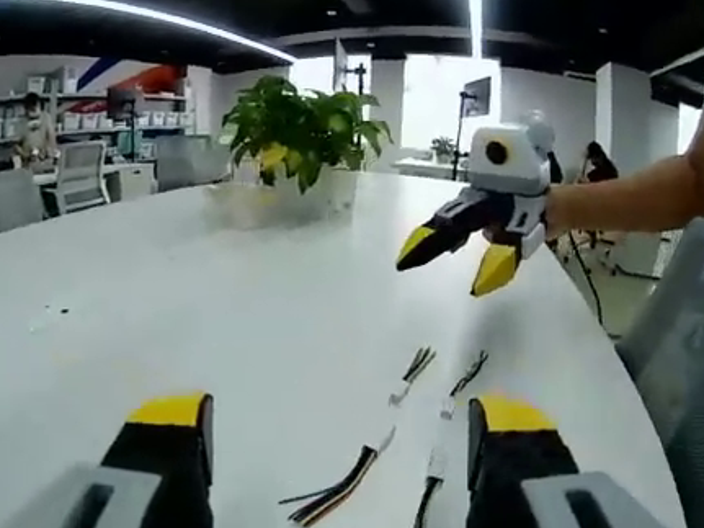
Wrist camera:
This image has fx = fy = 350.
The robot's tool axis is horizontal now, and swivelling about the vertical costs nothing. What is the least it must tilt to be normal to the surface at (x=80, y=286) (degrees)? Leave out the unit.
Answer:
90
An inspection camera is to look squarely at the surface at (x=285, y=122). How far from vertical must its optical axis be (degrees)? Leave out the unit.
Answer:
69
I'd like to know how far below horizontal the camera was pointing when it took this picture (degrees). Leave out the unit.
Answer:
20
